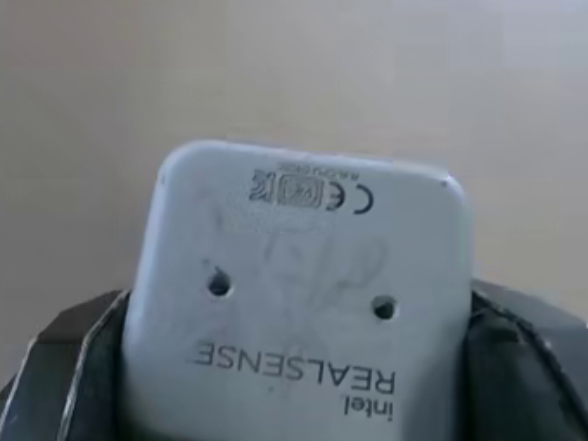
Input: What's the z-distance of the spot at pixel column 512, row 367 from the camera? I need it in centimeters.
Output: From the lens, the spot at pixel column 512, row 367 is about 7.2 centimeters away.
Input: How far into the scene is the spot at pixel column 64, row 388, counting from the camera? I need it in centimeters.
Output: The z-distance from the camera to the spot at pixel column 64, row 388 is 6.6 centimeters.
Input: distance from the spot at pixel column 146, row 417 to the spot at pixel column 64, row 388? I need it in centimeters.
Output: The vector from the spot at pixel column 146, row 417 to the spot at pixel column 64, row 388 has a length of 1.5 centimeters.
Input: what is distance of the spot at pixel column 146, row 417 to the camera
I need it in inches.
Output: Measured from the camera, the spot at pixel column 146, row 417 is 3.1 inches away.
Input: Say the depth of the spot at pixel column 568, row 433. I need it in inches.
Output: Along the camera's viewing axis, the spot at pixel column 568, row 433 is 2.5 inches out.
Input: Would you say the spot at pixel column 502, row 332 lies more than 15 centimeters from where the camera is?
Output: No.
